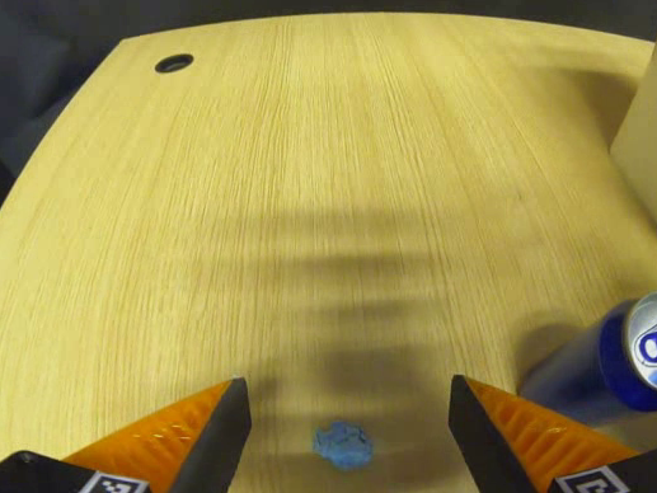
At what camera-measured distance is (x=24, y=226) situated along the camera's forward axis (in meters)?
0.29

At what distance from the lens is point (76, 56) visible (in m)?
0.44

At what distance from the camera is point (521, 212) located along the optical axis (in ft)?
0.94

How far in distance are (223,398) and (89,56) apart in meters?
0.58

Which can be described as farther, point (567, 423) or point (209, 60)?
point (209, 60)

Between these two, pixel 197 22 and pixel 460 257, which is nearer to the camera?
pixel 460 257

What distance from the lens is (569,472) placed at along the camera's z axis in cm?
7.8

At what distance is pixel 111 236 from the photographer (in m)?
0.29

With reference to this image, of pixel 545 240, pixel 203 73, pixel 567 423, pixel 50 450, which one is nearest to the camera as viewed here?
pixel 567 423

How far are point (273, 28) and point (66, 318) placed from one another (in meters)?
0.47

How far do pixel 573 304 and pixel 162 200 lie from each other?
0.32m

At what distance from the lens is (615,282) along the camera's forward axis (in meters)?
0.24

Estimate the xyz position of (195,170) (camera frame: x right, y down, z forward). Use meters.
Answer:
(-0.113, -0.071, 0.324)

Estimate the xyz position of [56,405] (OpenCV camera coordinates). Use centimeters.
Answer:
(-18.1, 12.4, 20.8)

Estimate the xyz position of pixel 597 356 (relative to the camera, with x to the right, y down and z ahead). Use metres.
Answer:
(0.113, 0.055, 0.139)

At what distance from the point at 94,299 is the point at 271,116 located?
0.24m

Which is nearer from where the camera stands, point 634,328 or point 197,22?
point 634,328

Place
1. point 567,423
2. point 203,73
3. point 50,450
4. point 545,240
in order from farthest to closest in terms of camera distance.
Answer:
point 203,73 → point 545,240 → point 50,450 → point 567,423

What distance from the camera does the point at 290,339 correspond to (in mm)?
238

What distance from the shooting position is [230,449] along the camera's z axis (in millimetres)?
126

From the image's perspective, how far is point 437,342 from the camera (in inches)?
9.17

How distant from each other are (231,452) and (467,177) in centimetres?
27.6

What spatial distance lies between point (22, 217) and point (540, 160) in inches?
18.81
